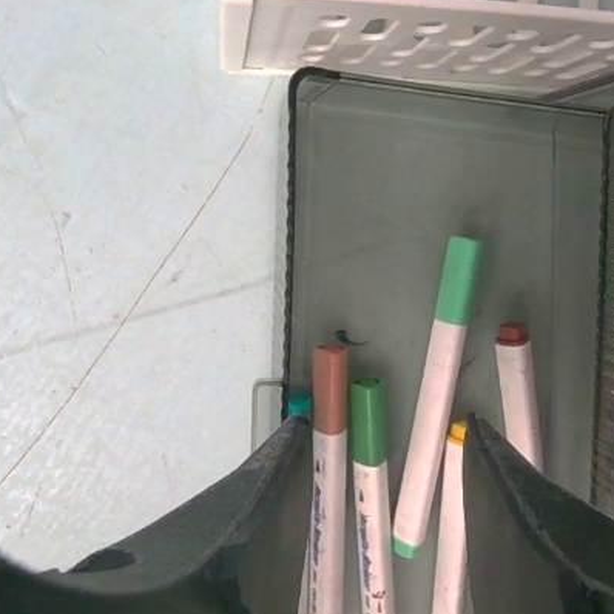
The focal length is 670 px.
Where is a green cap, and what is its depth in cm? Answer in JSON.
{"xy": [463, 249], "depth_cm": 23.3}
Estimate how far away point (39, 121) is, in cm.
20.9
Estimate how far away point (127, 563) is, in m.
0.071
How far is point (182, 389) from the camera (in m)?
0.238
